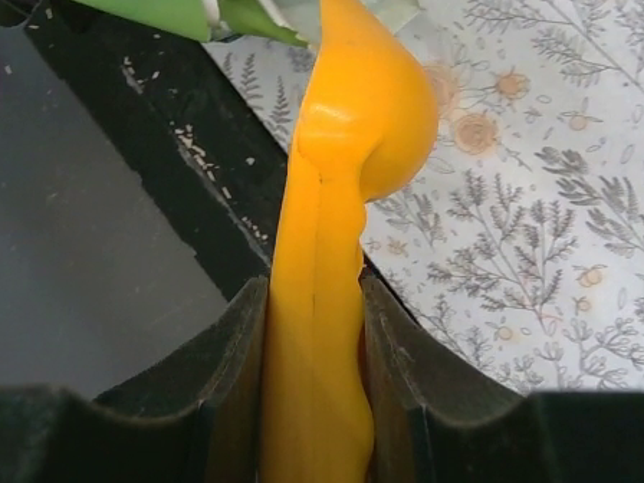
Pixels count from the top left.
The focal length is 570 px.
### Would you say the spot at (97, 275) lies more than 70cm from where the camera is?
no

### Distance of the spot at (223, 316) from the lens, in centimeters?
approx. 11.3cm

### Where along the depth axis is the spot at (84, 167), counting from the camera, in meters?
approx. 0.511m

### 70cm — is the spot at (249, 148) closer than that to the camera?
yes

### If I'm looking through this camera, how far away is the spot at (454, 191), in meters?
approx. 0.389m

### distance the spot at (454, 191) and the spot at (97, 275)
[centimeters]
approx. 34.0cm

